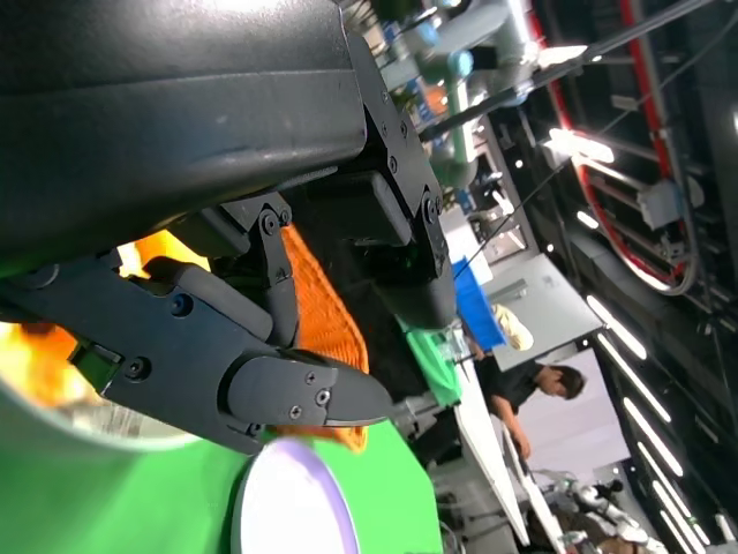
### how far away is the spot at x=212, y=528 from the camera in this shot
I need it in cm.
~34.8 cm.

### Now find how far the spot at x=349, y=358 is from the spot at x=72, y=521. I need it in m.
~0.365 m.

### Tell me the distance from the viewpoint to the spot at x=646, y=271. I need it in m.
~5.215 m.

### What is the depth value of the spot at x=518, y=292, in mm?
~1680 mm.

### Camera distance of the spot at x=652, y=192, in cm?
~427.5 cm.

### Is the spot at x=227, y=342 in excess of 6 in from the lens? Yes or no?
No.

